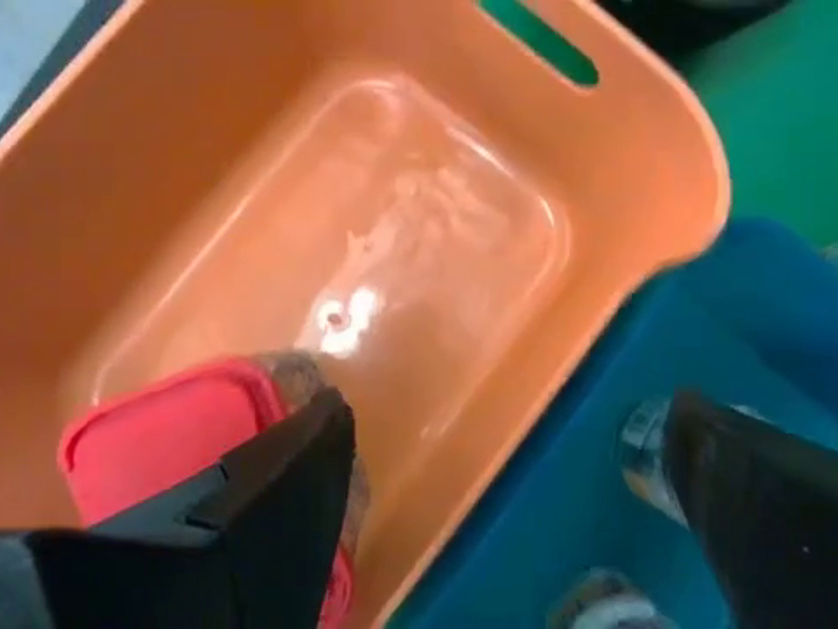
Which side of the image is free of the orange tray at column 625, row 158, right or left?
left

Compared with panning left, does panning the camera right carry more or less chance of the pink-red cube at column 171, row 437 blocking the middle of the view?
less

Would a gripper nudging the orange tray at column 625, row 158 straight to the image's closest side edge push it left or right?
right

